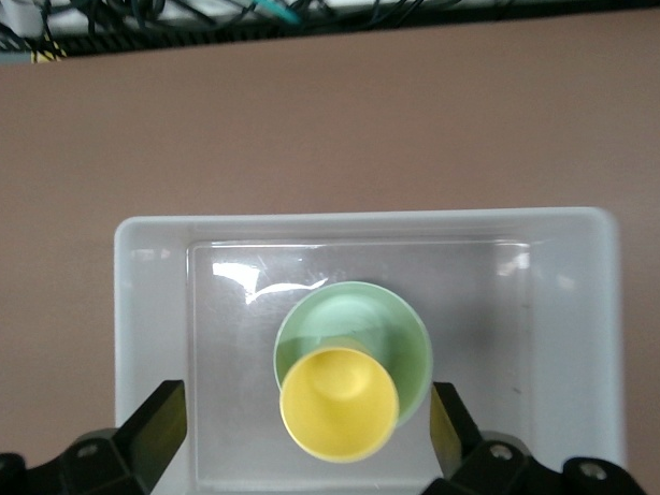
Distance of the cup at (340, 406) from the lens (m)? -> Somewhere near 0.330 meters.
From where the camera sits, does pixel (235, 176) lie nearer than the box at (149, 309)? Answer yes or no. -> no
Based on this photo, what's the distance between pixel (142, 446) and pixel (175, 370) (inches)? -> They're about 9.5 inches apart.
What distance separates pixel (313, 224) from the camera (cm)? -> I'd say 28.7 centimeters.
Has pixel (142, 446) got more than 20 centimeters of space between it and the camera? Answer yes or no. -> no
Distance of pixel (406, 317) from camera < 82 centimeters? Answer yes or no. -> yes
